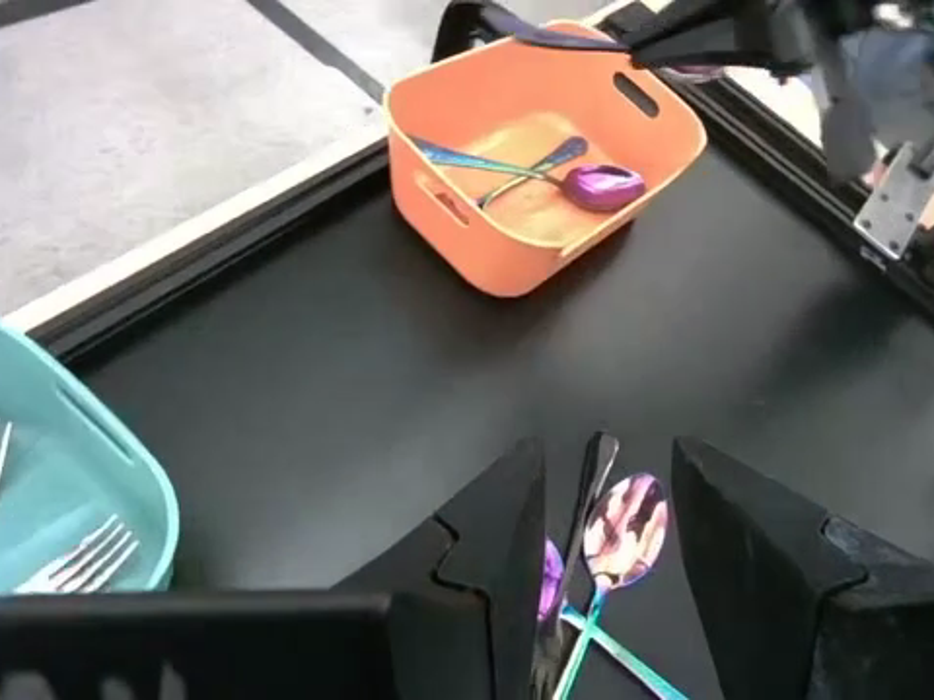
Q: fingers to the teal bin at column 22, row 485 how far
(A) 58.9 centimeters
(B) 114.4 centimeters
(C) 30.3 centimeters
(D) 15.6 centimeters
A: (C)
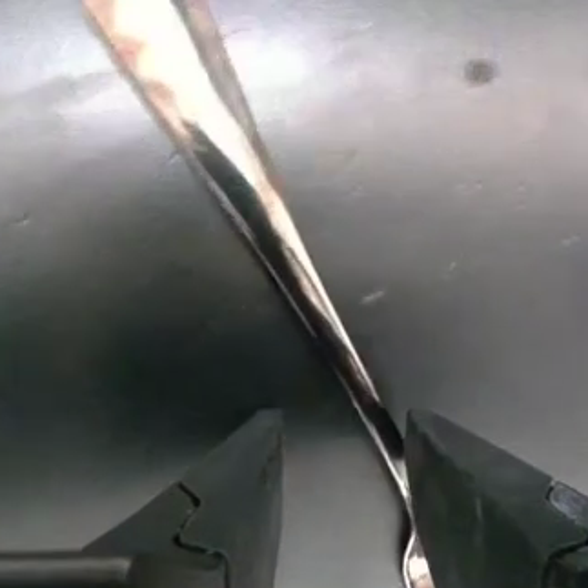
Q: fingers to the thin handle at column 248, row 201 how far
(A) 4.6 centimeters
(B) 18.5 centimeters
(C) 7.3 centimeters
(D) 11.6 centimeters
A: (A)
